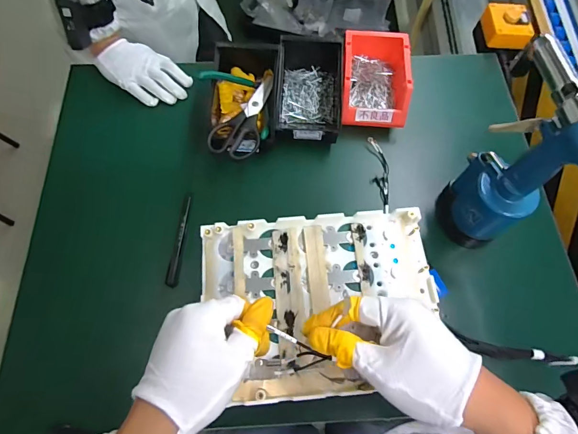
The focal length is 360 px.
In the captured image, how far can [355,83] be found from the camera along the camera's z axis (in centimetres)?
62.7

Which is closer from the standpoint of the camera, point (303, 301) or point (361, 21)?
point (303, 301)

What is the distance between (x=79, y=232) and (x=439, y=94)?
2.584 feet

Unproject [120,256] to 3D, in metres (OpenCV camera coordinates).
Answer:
(-0.300, 0.070, 0.644)

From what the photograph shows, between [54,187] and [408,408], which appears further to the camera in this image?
[54,187]

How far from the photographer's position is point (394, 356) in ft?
0.87

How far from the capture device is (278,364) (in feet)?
1.11

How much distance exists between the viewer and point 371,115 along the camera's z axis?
0.60m

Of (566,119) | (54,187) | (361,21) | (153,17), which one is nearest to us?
(566,119)

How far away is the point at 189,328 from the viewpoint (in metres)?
0.28

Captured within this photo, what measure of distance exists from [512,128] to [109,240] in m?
0.62

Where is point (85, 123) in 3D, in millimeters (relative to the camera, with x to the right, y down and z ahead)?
(-341, -156, 604)

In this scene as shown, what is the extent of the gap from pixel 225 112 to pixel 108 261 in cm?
32.8

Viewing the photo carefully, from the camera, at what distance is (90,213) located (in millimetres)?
597

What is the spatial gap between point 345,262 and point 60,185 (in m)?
0.47

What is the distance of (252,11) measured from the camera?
1.56 metres

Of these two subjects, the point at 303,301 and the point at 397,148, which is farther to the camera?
the point at 397,148

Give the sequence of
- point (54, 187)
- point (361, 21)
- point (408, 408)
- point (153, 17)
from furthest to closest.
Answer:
point (361, 21), point (153, 17), point (54, 187), point (408, 408)

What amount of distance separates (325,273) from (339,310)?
0.08 metres

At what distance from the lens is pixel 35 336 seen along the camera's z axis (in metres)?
0.53

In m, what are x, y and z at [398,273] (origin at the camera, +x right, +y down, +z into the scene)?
(0.115, 0.059, 0.379)

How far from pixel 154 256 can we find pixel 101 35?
1.296ft

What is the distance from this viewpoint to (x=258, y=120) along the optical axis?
59.0 cm
